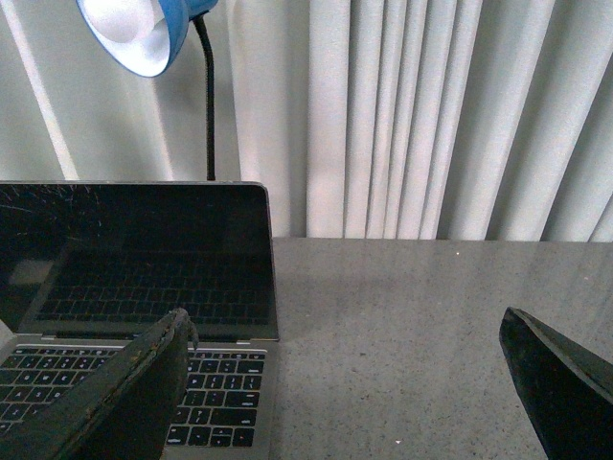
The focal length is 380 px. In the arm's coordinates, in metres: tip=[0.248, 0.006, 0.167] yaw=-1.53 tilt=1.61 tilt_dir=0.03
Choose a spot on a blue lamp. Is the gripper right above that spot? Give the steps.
Blue lamp: pixel (145, 39)
Going straight down, the gripper lands: below the picture
Gap right in the picture ≈ -0.157 m
Gap up in the picture ≈ 0.320 m
Picture right, in the arm's axes = (cos(yaw), sin(yaw)) = (cos(-1.53), sin(-1.53)) = (0.041, -0.999)
Picture up, in the arm's axes = (-sin(yaw), cos(yaw)) = (0.999, 0.041)
Move = gap right × picture right + gap up × picture up = -0.157 × (0.041, -0.999) + 0.320 × (0.999, 0.041) = (0.313, 0.170) m
Goal = tip + move = (0.248, 0.006) + (0.313, 0.170) = (0.561, 0.176) m
Distance to move = √(0.313² + 0.170²) = 0.356 m
Lined up (within 0.02 m)? 0.356 ≥ 0.02, so no
